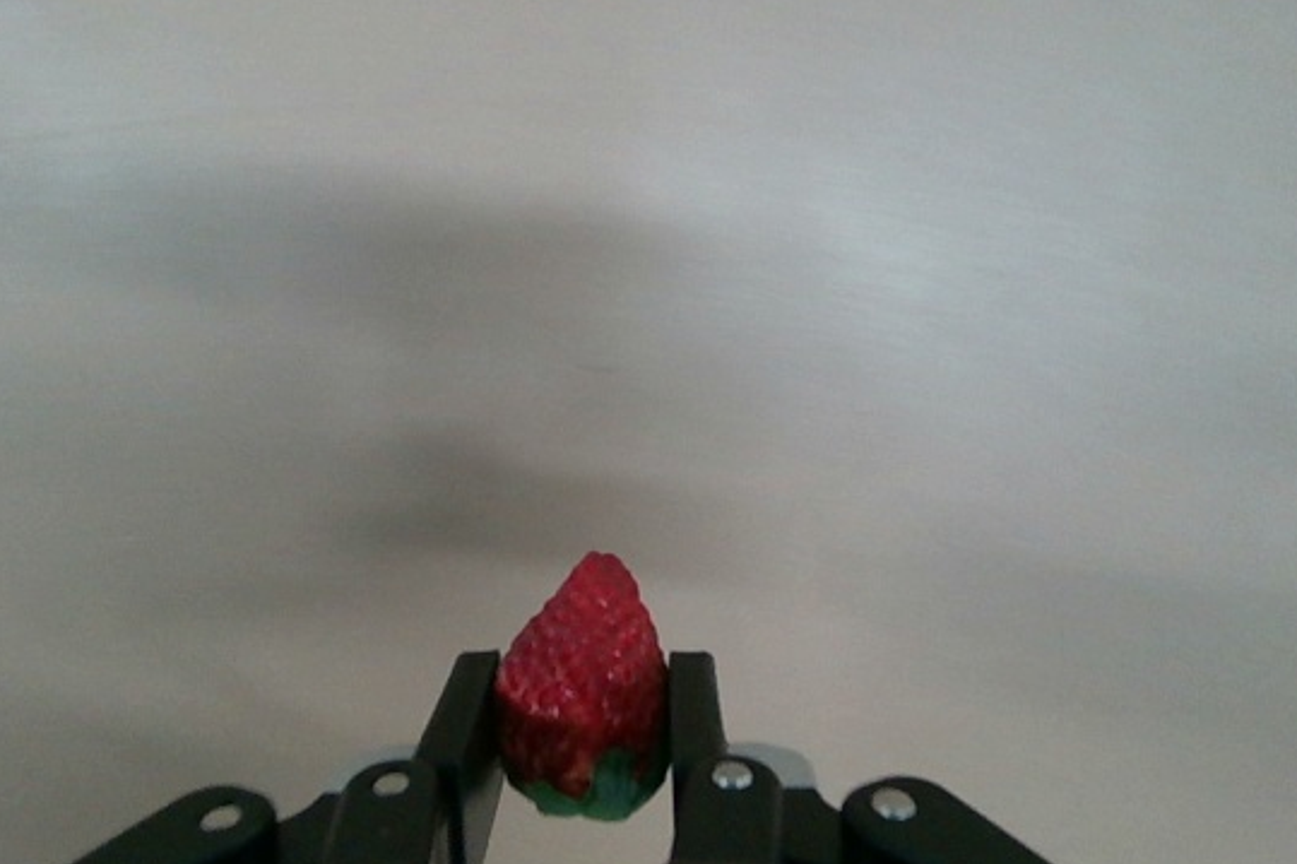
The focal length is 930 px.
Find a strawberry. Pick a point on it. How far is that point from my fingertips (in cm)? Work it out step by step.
Where the fingertips would meet: pixel (584, 701), depth ~ 16.4 cm
Strawberry: pixel (583, 672), depth ~ 14.4 cm
Ahead = object depth - fingertip depth = 14.4 - 16.4 = -2.0 cm
Right of the fingertips ~ 0.1 cm
Down from the fingertips ~ -1.2 cm
Total distance = sqrt(ahead**2 + right**2 + down**2) = sqrt((-2.0)**2 + 0.1**2 + (-1.2)**2) = 2.3 cm
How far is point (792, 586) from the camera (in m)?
0.284
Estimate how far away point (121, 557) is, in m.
0.291
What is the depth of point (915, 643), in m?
0.285
